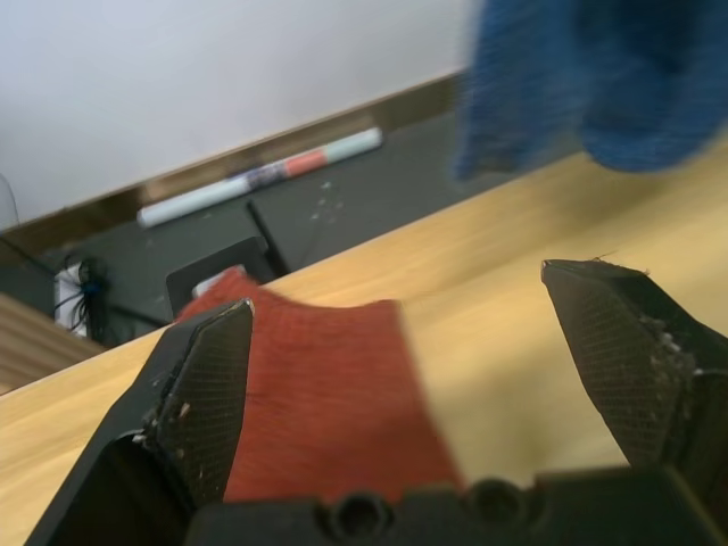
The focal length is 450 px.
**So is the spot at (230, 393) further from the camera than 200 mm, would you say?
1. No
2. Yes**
1.

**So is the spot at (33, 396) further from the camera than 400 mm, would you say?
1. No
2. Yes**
1.

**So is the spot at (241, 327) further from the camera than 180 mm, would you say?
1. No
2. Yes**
1.

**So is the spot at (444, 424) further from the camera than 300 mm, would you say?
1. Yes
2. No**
2.

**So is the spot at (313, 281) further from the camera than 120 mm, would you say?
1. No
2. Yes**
2.

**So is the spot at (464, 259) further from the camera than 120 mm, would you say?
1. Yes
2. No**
1.

